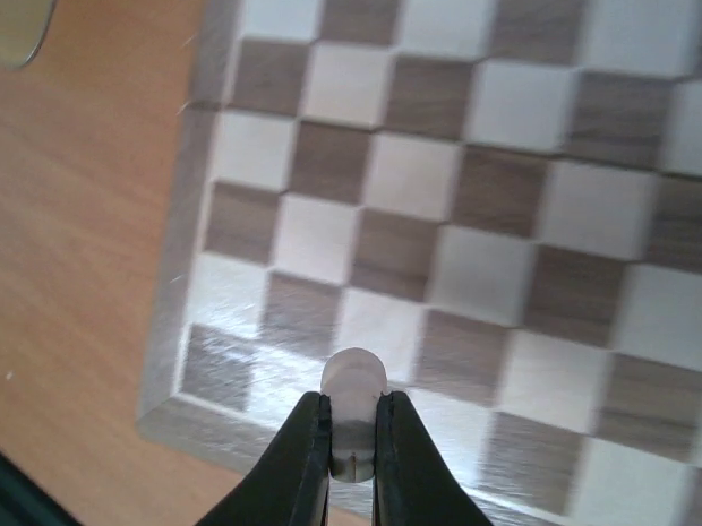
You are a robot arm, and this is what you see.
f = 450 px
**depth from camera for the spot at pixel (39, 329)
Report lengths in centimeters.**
23.3 centimeters

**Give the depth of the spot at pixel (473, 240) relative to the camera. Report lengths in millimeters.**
152 millimeters

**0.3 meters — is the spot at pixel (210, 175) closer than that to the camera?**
yes

